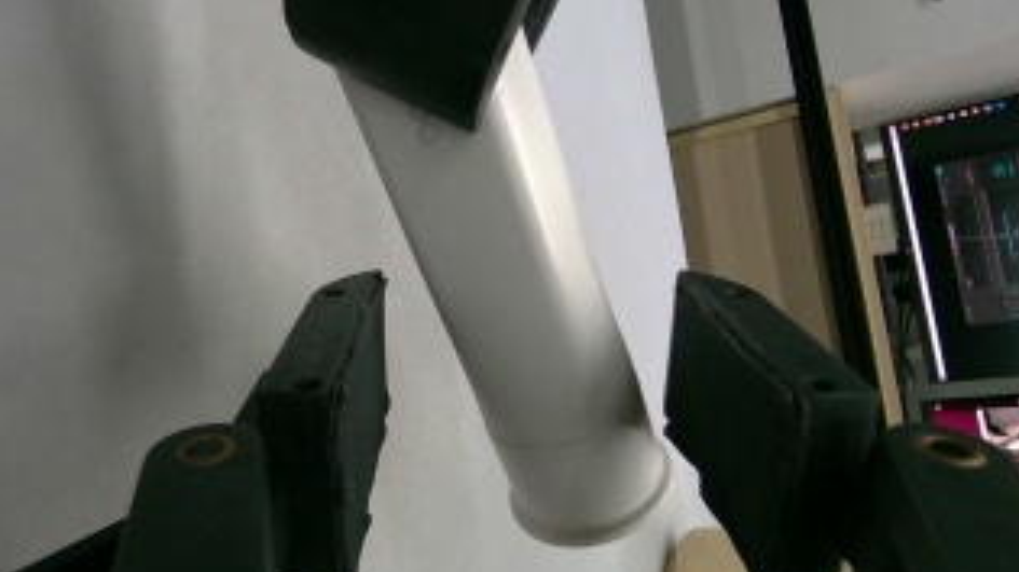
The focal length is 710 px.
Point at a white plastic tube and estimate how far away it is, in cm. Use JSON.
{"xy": [480, 192], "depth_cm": 8.3}
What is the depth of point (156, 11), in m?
0.118
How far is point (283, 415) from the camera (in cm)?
6.7
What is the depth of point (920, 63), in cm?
124.1
